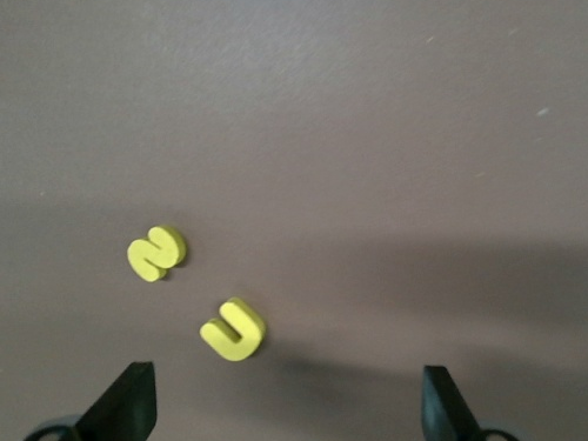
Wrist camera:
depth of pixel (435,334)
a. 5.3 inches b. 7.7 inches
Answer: b. 7.7 inches
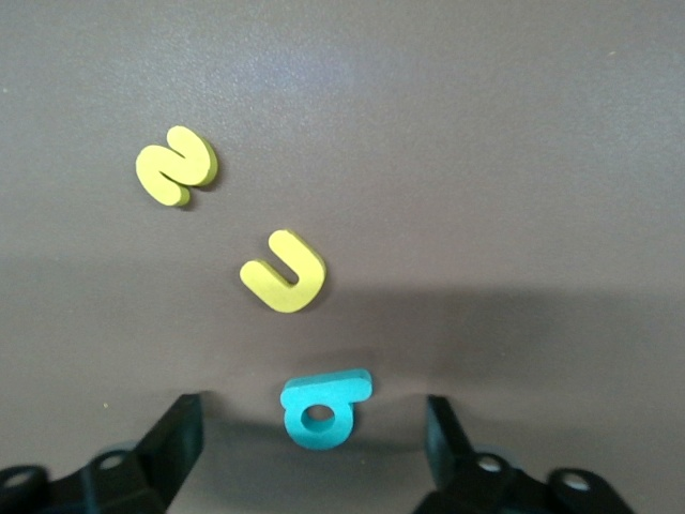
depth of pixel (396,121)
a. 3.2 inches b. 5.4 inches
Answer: b. 5.4 inches
